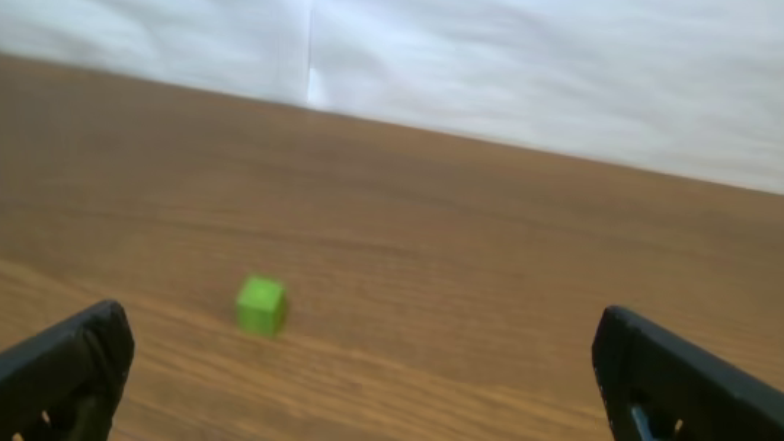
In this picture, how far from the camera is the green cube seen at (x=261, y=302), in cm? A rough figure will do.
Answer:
Roughly 33 cm.
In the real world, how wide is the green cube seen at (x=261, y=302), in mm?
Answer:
It's about 32 mm across.
